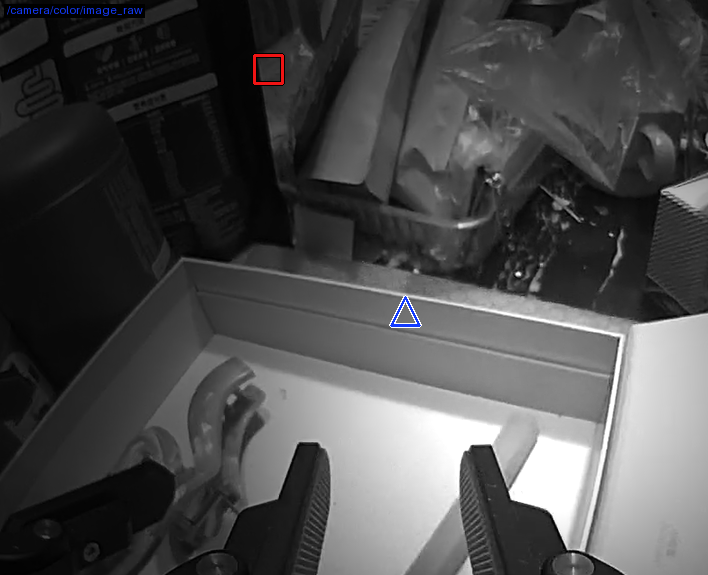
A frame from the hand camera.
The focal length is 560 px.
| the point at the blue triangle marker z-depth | 9 inches |
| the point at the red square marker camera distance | 16 inches |
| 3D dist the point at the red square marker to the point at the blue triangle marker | 11 inches |
